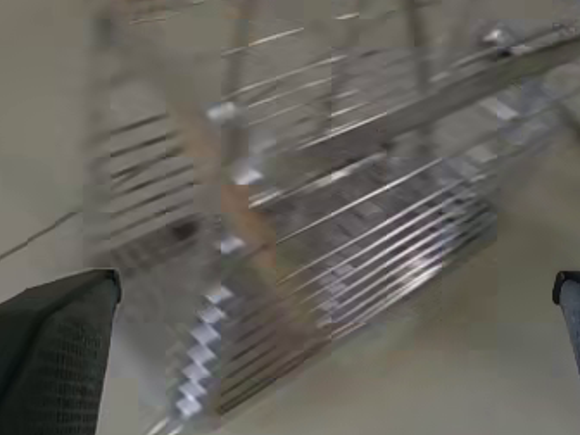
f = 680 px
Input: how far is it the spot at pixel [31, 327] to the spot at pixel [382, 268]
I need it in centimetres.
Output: ~24.8 cm
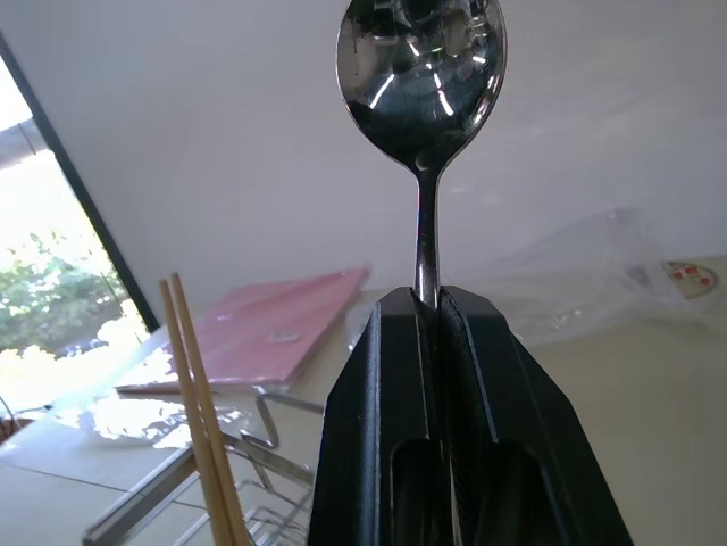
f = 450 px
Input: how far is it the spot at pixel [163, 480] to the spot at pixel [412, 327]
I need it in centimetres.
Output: ~19.8 cm
